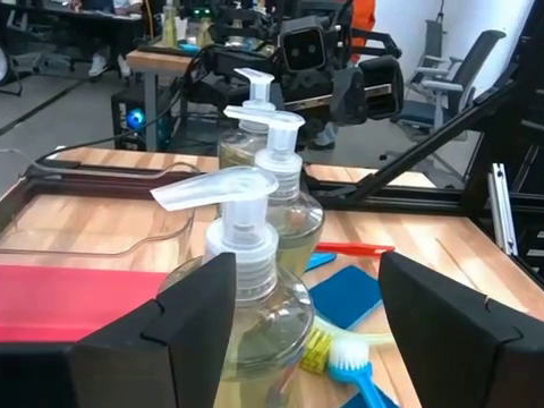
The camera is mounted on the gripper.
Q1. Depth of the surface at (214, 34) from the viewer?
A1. It's roughly 1666mm from the lens.

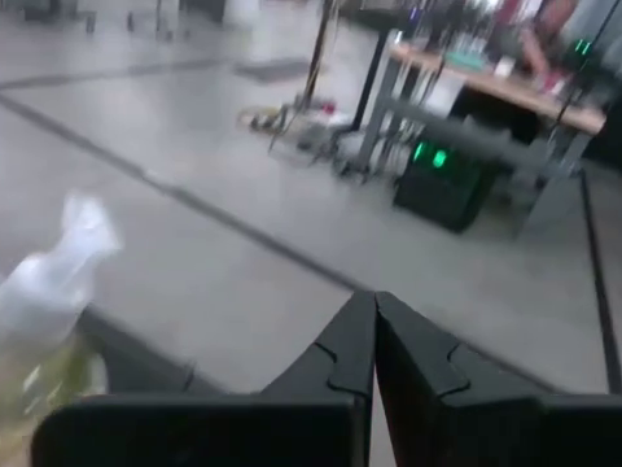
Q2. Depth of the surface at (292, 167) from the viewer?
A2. It's roughly 2814mm from the lens.

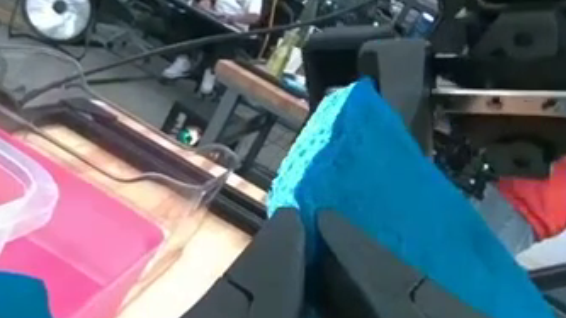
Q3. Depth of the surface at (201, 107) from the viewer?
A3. It's roughly 2565mm from the lens.

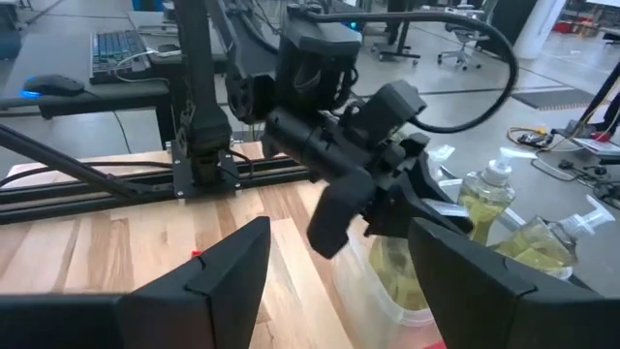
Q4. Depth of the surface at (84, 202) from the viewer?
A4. It's roughly 580mm from the lens.

